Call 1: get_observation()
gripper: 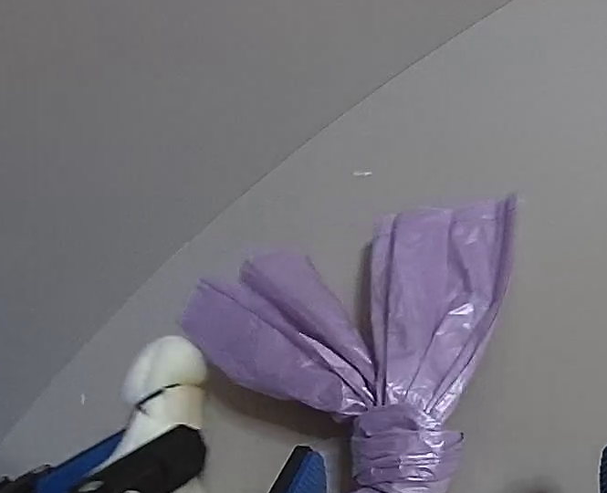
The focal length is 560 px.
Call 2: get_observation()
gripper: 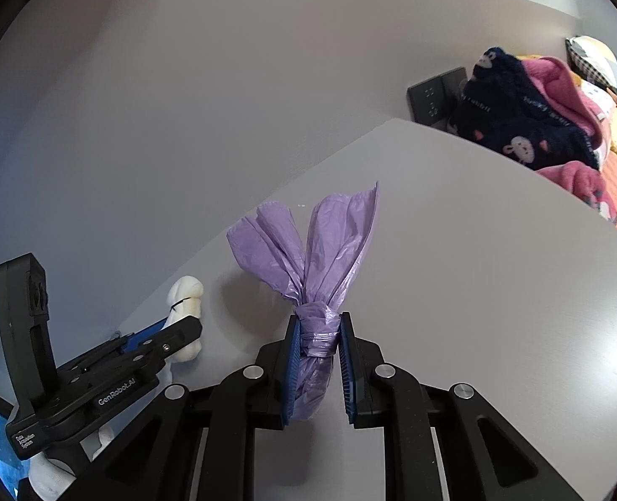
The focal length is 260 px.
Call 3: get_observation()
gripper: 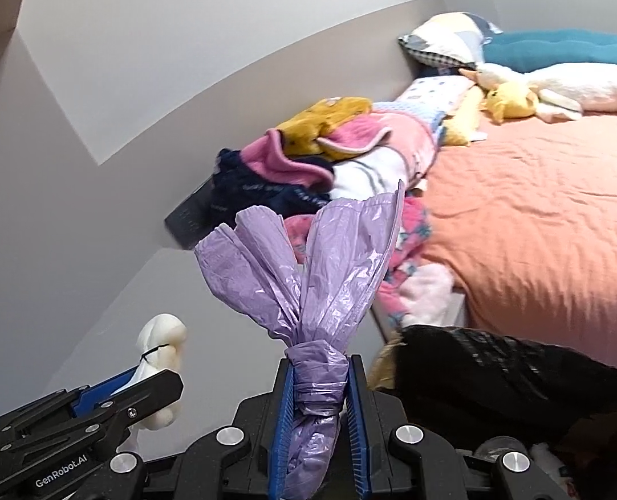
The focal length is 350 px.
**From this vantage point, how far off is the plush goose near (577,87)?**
It's roughly 88.8 cm from the lens.

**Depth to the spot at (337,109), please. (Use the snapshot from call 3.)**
86.8 cm from the camera.

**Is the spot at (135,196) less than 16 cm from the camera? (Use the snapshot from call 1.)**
Nope.

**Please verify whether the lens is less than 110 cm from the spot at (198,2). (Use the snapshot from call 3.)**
Yep.

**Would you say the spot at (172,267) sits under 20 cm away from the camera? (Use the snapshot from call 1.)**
Nope.

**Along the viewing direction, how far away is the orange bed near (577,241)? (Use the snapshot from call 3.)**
Roughly 58.8 cm.

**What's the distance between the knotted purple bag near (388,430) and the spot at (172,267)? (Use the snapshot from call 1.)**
About 20.1 cm.

